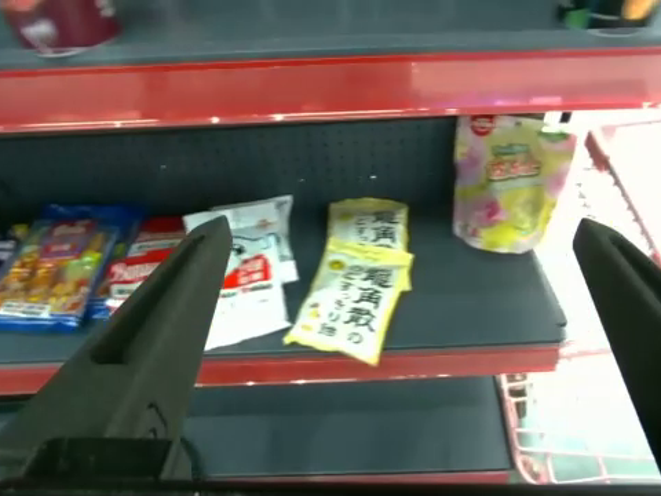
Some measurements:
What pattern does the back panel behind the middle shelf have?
Rows of small holes
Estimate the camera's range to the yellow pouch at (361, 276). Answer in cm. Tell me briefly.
It's roughly 67.5 centimetres from the lens.
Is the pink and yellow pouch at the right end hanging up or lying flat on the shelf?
Hanging up
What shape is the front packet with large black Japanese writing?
It is a flat rectangle.
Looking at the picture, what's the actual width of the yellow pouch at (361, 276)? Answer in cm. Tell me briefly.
Maybe 12.3 centimetres.
